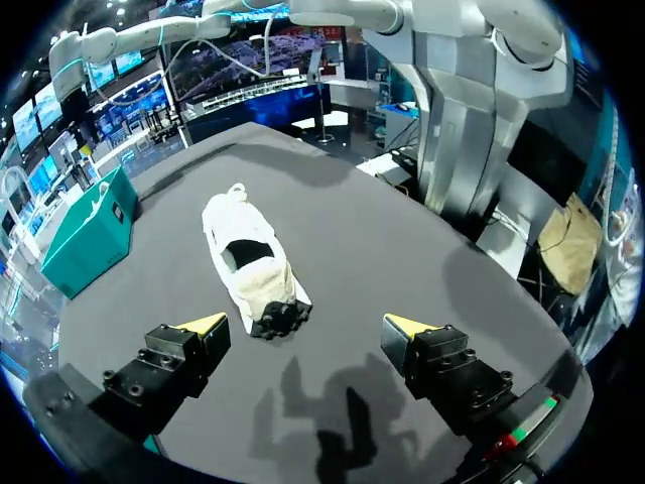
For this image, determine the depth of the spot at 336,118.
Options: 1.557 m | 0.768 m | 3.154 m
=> 3.154 m
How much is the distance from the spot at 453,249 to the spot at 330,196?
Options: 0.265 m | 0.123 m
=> 0.265 m
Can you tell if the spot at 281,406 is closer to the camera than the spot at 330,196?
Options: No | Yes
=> Yes
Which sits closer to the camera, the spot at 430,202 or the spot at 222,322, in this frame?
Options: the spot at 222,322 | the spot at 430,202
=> the spot at 222,322
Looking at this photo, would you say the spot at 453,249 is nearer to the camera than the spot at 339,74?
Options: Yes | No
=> Yes
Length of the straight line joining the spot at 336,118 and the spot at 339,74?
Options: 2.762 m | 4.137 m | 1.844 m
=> 1.844 m
